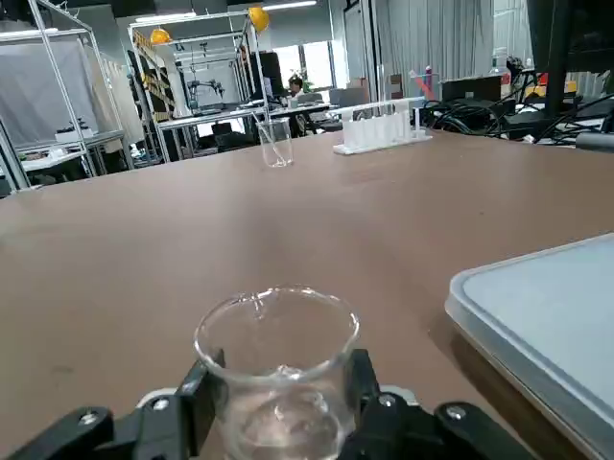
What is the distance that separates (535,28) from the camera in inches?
41.74

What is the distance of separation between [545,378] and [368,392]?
8.1cm

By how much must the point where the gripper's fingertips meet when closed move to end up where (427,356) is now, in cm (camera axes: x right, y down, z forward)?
(7.6, 1.7, 5.5)

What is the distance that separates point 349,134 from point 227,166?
0.323 m

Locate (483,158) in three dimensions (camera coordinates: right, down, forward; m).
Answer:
(0.298, -0.125, 0.631)

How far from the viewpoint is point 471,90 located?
3.562 feet

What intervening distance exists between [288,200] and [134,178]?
2.102 ft

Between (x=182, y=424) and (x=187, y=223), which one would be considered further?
(x=187, y=223)

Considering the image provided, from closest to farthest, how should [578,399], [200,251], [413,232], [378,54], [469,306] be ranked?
[578,399], [469,306], [413,232], [200,251], [378,54]

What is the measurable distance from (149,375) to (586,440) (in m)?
0.222

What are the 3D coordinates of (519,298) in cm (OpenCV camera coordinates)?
(10.6, 3.4, 18.5)

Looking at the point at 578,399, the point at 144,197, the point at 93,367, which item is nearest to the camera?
the point at 578,399

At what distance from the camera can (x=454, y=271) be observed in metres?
0.294

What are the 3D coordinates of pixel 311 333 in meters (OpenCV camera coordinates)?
(0.001, 0.042, 0.154)

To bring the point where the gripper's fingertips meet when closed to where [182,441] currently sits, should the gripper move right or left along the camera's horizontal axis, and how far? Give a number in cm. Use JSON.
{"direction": "left", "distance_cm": 2.0}

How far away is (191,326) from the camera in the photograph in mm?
276

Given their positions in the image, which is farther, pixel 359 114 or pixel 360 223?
pixel 359 114

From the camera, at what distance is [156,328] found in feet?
0.920

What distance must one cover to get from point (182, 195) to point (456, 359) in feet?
1.999

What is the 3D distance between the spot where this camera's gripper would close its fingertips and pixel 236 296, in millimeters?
161

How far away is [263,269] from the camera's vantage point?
0.349 meters

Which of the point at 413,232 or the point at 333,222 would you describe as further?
the point at 333,222

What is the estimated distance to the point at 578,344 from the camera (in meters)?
0.151

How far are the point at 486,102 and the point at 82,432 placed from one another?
42.01 inches

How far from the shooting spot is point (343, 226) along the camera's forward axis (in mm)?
424

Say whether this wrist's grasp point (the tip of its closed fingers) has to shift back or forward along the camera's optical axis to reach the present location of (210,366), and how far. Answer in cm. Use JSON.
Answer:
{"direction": "back", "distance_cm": 3.3}

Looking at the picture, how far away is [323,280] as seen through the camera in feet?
1.029
